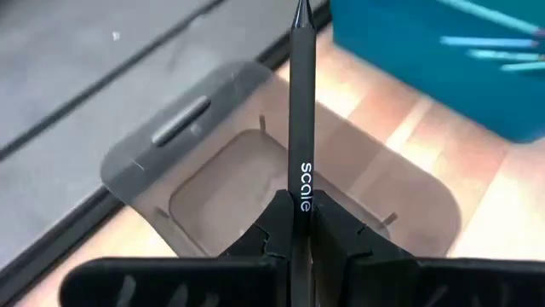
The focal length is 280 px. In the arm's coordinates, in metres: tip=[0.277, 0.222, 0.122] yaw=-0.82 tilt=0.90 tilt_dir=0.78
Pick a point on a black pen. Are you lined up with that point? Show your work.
Black pen: at (303, 31)
Where the gripper would land if lowered straight down: (300, 204)
Offset right in the image: about 0.002 m
Offset up in the image: about 0.049 m
Image right, in the arm's axes = (cos(yaw), sin(yaw)) = (cos(-0.82), sin(-0.82)) = (0.682, -0.731)
Image up, in the arm's axes = (-sin(yaw), cos(yaw)) = (0.731, 0.682)
Move = offset right * image right + offset up * image up = 0.002 * (0.682, -0.731) + 0.049 * (0.731, 0.682) = (0.037, 0.032) m
Goal = tip + move = (0.277, 0.222) + (0.037, 0.032) = (0.314, 0.254) m
Distance to move = sqrt(0.037^2 + 0.032^2) = 0.049 m
Lined up (within 0.02 m)? 0.049 >= 0.02, so no
